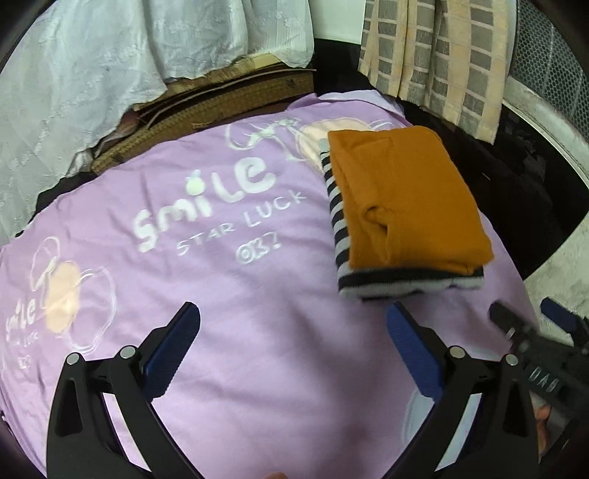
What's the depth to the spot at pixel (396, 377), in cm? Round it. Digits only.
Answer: 18
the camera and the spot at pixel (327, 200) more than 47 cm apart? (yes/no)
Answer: no
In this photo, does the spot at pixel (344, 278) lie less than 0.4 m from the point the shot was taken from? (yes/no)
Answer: yes
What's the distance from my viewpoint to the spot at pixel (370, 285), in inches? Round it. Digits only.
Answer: 8
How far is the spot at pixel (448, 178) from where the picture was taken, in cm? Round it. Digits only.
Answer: 20
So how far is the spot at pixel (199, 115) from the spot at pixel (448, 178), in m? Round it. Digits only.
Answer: 0.61
